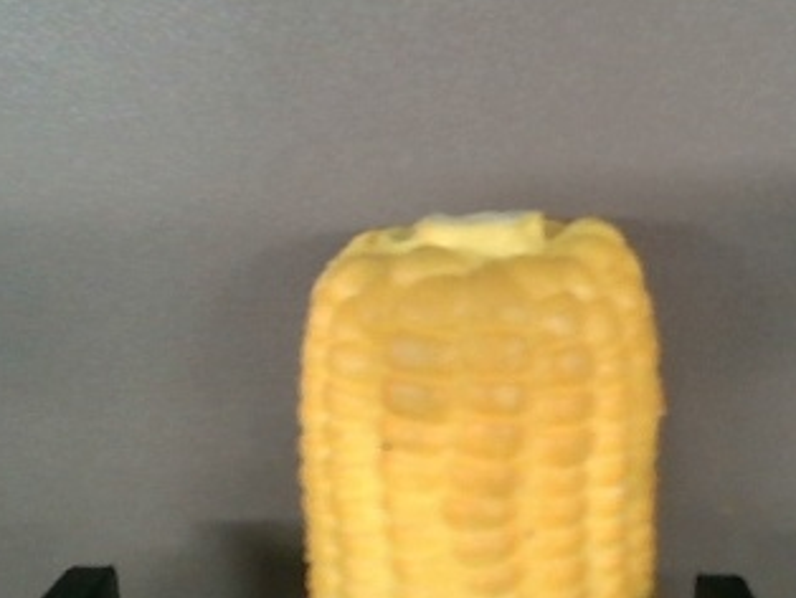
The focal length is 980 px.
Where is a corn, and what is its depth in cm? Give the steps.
Location: (482, 361)
Opposite edges: (308, 528), (652, 528)
Span in the image = 652 - 308 = 344 px
Actual span ~ 4.5 cm
Depth = focal length * actual span / span in the image = 980 * 4.5 / 344 = 12.8 cm
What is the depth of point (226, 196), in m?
0.161
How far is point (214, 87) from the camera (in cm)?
15.9
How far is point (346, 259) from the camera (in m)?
0.131
